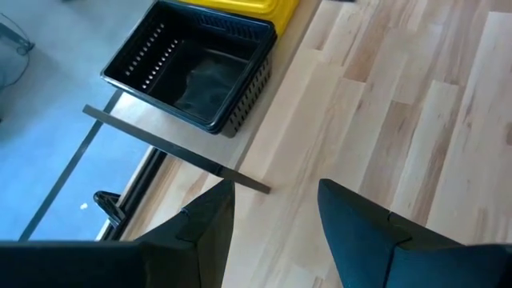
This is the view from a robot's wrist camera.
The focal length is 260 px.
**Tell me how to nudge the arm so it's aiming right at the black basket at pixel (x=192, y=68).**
9 cm left, 4 cm up

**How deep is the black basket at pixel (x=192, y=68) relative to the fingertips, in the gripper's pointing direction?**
22 cm

